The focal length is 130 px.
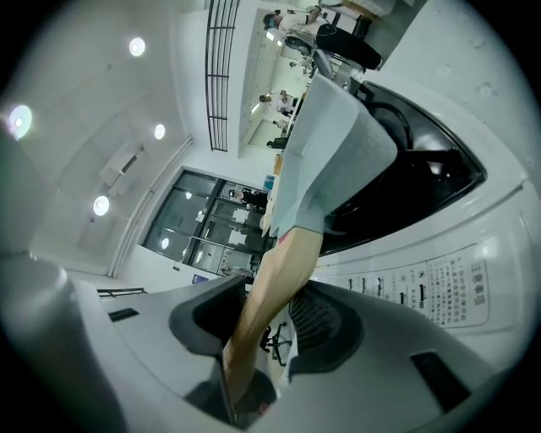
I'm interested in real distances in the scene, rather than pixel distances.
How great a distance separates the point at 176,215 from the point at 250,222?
2959 mm

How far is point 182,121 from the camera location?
4214 mm

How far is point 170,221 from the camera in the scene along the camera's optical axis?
4205mm

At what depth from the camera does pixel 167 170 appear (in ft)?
14.394

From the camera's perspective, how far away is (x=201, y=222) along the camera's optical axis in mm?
4349

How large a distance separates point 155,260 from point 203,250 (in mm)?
1691

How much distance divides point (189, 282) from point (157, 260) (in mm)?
1352

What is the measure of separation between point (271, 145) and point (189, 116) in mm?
4006

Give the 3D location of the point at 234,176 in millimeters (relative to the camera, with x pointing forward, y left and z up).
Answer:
(5102, 1434, 1609)

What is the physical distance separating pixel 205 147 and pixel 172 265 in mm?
5292

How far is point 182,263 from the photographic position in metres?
3.447

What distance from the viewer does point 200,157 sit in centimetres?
515.4

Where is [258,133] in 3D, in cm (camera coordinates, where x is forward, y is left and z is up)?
(658.3, 61.9, 468.1)

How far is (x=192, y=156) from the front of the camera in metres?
5.098

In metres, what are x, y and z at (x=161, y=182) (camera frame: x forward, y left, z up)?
(4.237, 4.415, 1.340)

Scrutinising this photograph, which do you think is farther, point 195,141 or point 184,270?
point 195,141

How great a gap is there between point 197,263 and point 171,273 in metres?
0.907

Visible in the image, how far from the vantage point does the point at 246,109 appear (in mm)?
3971

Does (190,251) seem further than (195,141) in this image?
No

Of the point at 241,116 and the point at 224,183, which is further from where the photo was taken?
the point at 224,183

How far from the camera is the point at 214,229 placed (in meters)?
4.404
